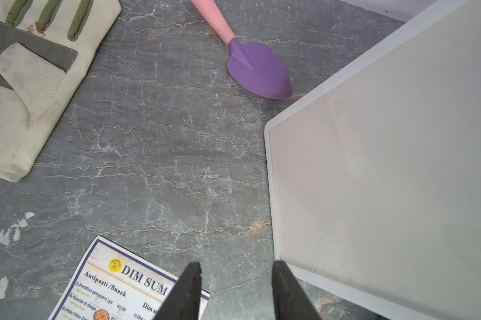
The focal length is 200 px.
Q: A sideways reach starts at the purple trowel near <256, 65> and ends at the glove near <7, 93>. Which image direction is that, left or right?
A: left
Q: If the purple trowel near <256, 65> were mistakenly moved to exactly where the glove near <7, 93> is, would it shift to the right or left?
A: left
